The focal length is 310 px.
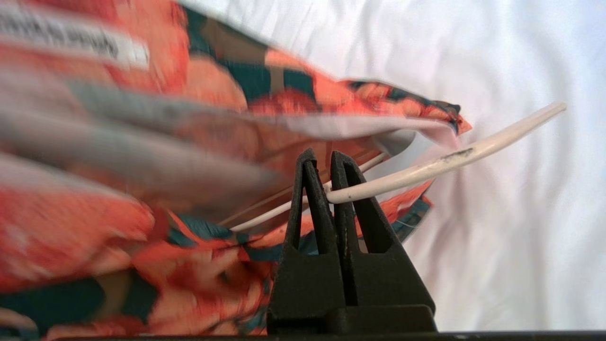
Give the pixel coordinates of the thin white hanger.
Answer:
(454, 158)

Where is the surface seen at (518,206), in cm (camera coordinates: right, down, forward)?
(21.9, 3.8, 31.0)

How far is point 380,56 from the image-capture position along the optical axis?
408 mm

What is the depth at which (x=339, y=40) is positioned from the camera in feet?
1.427

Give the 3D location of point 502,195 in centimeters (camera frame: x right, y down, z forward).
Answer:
(20.7, 2.7, 31.6)

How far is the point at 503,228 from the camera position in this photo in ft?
1.020

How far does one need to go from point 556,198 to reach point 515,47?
0.176 m

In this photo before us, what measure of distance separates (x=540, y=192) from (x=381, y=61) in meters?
0.236

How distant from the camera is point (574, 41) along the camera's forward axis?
1.083 feet

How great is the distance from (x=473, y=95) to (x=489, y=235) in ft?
0.518

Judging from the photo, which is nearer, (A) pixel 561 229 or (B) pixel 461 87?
(A) pixel 561 229

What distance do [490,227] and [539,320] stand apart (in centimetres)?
9.1

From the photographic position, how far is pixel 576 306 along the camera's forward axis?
0.906 feet

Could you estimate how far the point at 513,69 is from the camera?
34.6 centimetres

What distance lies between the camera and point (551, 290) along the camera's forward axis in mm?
285

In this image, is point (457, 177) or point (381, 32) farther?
point (381, 32)

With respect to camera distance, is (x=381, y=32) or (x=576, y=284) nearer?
(x=576, y=284)

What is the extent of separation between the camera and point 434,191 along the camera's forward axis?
1.116 ft
